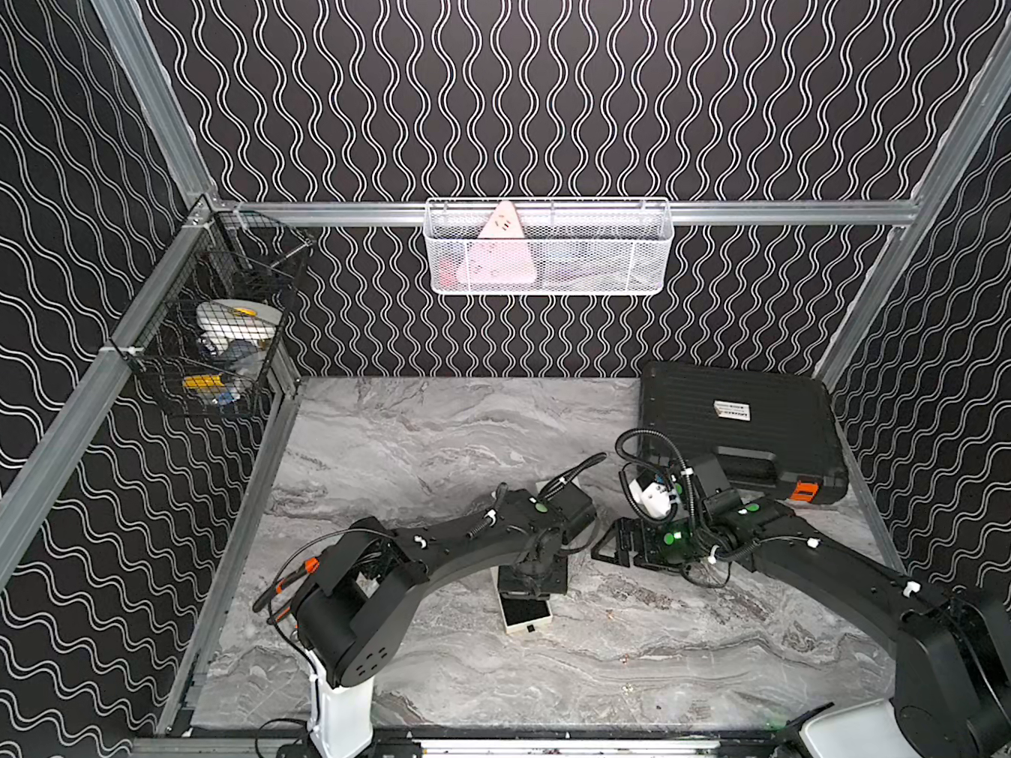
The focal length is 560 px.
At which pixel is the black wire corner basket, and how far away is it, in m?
(238, 358), 0.863 m
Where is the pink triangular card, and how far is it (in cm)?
(501, 254), 87.9 cm
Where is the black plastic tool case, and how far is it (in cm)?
(785, 432), 105.1 cm
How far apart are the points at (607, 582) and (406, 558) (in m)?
0.51
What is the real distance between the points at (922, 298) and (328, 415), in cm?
113.2
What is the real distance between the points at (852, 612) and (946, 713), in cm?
10.4
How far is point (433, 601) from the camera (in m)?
0.92
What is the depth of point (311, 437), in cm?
114.3
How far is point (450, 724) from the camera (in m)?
0.81
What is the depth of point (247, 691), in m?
0.83
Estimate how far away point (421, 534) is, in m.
0.54
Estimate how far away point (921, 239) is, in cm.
96.8
